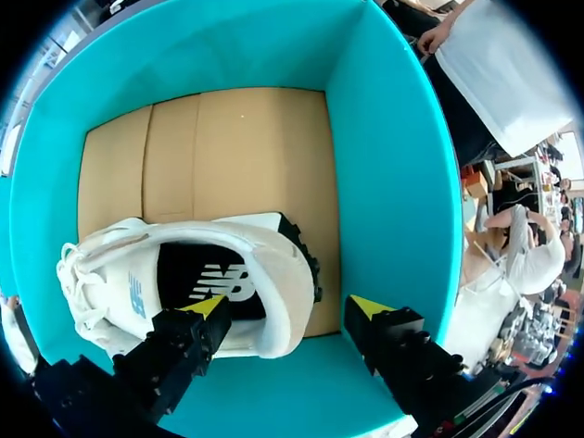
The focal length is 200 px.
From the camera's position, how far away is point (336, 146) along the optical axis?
0.611 ft

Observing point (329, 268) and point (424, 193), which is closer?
point (424, 193)

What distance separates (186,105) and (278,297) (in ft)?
0.738

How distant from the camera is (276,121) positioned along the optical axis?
0.188 m

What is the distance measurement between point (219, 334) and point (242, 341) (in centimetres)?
1.8

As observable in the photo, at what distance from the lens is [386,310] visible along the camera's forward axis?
0.074 meters

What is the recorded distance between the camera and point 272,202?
0.613 feet

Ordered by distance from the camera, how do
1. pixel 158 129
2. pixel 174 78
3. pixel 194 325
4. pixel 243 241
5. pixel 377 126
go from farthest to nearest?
pixel 158 129, pixel 174 78, pixel 377 126, pixel 243 241, pixel 194 325

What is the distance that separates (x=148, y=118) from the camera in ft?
0.549

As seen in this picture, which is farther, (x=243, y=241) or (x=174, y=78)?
(x=174, y=78)

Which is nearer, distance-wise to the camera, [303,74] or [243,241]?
[243,241]

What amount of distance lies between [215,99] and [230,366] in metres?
0.274

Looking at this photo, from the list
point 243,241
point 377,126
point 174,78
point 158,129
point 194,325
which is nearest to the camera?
point 194,325

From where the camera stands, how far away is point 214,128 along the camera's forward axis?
17.9cm

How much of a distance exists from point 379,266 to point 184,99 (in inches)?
10.15

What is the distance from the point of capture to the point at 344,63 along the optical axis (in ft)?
0.434

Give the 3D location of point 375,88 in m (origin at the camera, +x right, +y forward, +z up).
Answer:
(0.056, 0.101, 0.088)

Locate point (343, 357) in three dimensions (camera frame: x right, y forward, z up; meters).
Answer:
(0.048, 0.143, -0.128)

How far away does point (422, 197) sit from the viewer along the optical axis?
8.1 centimetres

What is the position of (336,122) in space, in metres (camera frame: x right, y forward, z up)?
(0.045, 0.179, 0.098)

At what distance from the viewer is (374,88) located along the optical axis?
104mm

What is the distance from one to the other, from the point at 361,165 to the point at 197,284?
15.7cm

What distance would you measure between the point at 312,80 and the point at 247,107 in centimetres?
7.8
